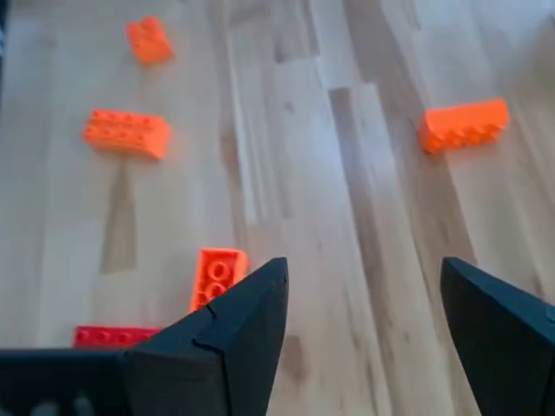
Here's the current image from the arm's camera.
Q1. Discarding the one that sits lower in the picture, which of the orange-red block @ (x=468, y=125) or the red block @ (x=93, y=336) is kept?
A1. the orange-red block

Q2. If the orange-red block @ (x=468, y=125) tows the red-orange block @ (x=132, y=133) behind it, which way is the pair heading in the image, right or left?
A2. right

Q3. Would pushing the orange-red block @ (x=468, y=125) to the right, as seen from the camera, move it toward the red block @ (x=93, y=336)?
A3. no

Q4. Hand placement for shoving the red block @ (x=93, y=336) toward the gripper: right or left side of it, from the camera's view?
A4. left

